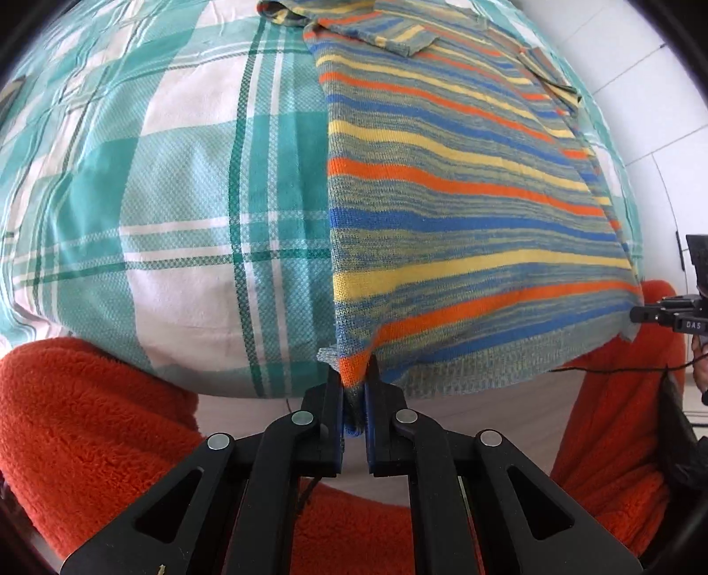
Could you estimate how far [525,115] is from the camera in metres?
0.189

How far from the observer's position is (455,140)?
0.535ft

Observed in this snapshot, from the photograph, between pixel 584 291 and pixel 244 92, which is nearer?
pixel 244 92

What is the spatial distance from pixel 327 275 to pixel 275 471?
4.44 inches

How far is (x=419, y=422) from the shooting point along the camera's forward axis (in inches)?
2.87

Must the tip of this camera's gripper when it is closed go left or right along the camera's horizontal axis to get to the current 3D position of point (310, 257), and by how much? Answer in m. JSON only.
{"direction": "left", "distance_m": 0.022}

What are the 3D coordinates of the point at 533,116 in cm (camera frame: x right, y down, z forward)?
(19.2, -18.6, 19.2)

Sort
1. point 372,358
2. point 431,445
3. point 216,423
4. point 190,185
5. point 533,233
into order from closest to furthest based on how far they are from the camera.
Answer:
point 431,445
point 372,358
point 190,185
point 533,233
point 216,423

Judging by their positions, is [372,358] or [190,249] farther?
[190,249]

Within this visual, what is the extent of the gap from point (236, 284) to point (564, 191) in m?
0.287

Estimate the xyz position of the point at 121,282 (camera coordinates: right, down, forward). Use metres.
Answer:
(-0.141, -0.007, 0.124)

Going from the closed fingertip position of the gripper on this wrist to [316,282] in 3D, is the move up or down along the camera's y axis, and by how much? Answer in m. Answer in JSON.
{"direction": "up", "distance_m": 0.041}

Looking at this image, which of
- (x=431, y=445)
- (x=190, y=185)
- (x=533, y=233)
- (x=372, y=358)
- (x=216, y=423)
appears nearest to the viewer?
(x=431, y=445)

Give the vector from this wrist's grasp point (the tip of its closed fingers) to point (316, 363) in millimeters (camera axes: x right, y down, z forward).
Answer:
(-23, 14, 53)

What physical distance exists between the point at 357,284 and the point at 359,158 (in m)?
0.066

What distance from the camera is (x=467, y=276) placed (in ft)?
0.487

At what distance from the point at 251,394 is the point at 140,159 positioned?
0.192 metres

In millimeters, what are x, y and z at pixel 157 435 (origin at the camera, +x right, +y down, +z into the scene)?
(-104, 76, 105)

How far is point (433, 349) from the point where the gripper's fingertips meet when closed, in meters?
0.045

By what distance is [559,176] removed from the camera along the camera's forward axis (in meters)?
0.189

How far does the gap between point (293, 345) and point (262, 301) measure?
37mm

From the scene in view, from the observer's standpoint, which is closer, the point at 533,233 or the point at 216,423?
the point at 533,233

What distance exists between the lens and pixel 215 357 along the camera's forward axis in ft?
0.523

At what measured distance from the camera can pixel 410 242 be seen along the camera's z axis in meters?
0.134

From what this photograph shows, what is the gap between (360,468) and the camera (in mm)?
577

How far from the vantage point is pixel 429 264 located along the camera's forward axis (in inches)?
5.50

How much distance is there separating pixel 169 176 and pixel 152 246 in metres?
0.043
